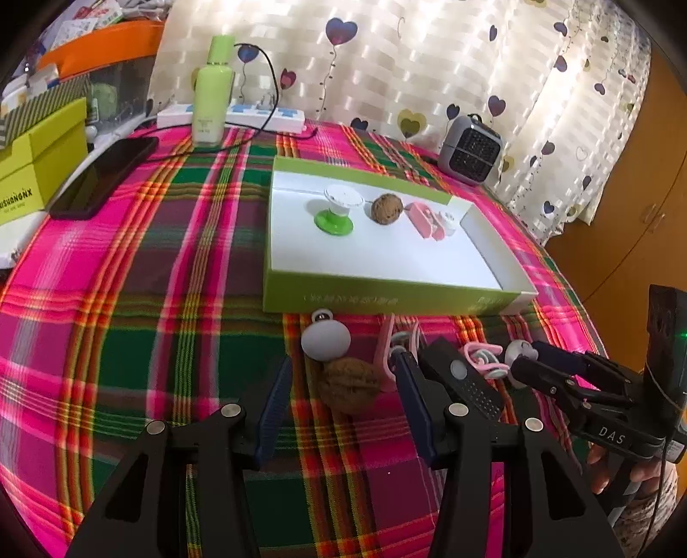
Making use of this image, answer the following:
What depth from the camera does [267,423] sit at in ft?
0.24

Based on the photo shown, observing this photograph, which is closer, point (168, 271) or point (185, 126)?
point (168, 271)

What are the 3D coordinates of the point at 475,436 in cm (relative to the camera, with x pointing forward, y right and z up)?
(6.1, 3.8, -4.2)

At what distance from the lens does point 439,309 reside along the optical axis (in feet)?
0.59

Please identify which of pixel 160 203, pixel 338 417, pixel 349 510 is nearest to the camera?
pixel 349 510

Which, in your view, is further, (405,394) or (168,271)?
(168,271)

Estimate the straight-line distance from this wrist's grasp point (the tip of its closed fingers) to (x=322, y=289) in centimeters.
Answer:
3.9

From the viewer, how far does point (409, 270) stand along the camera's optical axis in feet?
0.71

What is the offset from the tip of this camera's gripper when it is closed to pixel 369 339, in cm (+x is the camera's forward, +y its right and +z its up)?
(3.0, 1.6, 0.5)

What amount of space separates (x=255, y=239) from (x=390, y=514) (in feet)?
0.64

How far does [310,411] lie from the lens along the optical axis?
12.2cm

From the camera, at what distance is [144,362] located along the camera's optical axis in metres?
0.11

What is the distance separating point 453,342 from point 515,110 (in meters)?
0.69

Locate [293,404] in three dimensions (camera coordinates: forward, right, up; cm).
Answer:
(12.2, -2.5, -5.6)

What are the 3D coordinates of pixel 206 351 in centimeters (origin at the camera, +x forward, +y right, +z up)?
(12.4, -7.2, -3.2)

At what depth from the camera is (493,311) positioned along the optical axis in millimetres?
207

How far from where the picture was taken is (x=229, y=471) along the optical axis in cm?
5.0

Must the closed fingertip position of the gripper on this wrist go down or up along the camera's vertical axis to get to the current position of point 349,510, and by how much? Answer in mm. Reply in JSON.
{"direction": "down", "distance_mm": 68}

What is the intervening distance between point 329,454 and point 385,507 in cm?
4.1

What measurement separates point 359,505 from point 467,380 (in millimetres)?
91

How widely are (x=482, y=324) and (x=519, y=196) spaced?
0.88 metres

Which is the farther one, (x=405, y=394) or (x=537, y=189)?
(x=537, y=189)

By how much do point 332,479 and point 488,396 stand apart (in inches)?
3.93

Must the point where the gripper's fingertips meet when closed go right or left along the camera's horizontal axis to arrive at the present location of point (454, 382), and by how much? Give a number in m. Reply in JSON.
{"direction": "right", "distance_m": 0.062}

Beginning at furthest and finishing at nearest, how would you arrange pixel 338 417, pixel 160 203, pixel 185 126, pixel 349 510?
pixel 185 126, pixel 160 203, pixel 338 417, pixel 349 510

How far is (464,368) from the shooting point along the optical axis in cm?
14.1

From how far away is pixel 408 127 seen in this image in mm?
537
